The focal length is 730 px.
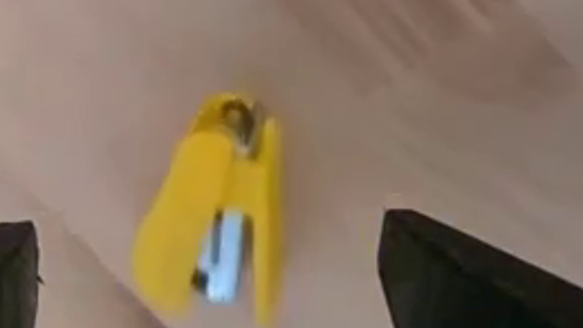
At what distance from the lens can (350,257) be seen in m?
0.143

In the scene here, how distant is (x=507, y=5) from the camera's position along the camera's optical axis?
11.6cm

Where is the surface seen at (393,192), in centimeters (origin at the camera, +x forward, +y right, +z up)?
(13.5, 1.7, -0.5)

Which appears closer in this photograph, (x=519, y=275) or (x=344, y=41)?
(x=519, y=275)

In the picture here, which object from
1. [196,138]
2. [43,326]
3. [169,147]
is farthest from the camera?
[43,326]

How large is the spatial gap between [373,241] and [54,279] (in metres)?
0.073

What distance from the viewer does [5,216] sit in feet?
0.515

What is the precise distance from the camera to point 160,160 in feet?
0.464

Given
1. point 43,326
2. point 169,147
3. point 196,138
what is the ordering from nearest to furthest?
point 196,138, point 169,147, point 43,326

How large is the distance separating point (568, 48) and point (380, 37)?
27 millimetres

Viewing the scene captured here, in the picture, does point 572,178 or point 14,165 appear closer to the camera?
point 572,178

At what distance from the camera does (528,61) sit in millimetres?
120

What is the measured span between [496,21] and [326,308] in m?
0.065

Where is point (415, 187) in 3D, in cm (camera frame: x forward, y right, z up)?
(13.4, 2.1, -0.4)

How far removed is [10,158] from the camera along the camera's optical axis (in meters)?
0.149

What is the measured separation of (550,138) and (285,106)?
42 mm

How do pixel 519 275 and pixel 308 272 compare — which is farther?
pixel 308 272

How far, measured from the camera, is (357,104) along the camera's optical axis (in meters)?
0.128

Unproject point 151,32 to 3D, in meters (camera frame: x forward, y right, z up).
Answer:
(0.129, -0.025, 0.024)

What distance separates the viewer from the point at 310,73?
0.127m

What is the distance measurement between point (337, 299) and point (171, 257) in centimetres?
3.7

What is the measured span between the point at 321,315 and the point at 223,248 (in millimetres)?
32

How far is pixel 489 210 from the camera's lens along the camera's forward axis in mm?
133
